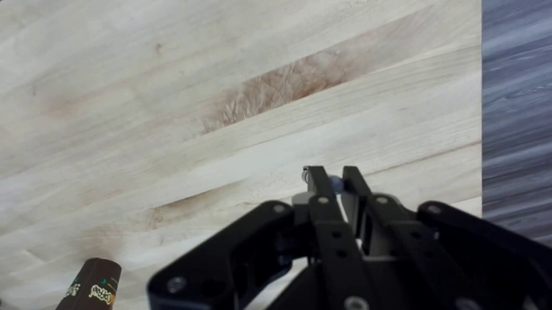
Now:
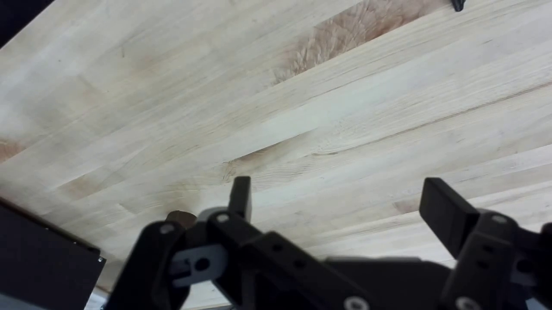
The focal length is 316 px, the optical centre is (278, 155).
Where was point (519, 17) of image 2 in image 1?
[427, 90]
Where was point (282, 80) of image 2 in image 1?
[211, 130]
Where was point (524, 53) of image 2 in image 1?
[434, 121]
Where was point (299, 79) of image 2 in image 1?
[228, 131]
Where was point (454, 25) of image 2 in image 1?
[373, 92]
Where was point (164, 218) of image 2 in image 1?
[79, 268]
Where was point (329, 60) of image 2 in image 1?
[258, 114]
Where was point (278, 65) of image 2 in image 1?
[207, 115]
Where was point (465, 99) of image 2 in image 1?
[386, 158]
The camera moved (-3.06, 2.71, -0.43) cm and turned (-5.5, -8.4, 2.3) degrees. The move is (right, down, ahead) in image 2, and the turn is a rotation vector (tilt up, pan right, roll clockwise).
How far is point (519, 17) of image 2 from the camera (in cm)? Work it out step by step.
In image 1: (427, 90)
Lens distortion: small
Corrected for the turn = (427, 90) rotated by (5.5, 8.4, -2.3) degrees = (490, 43)
Shift in x = 490 - 519 = -29 px
Pixels from centre = 490 - 278 = 212 px
Depth = (focal length * move right - pixels from centre * move ahead) / shift = (316 * (-3.06) - 212 * (-0.43)) / (-29) = (-966.96 - (-91.16)) / (-29) = -875.8 / (-29) = 30.2 cm
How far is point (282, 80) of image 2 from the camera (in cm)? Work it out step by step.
In image 1: (211, 130)
Lens distortion: small
Corrected for the turn = (211, 130) rotated by (5.5, 8.4, -2.3) degrees = (256, 102)
Shift in x = 256 - 282 = -26 px
Pixels from centre = 256 - 278 = -22 px
Depth = (focal length * move right - pixels from centre * move ahead) / shift = (316 * (-3.06) - (-22) * (-0.43)) / (-26) = (-966.96 - 9.46) / (-26) = -976.42 / (-26) = 37.6 cm
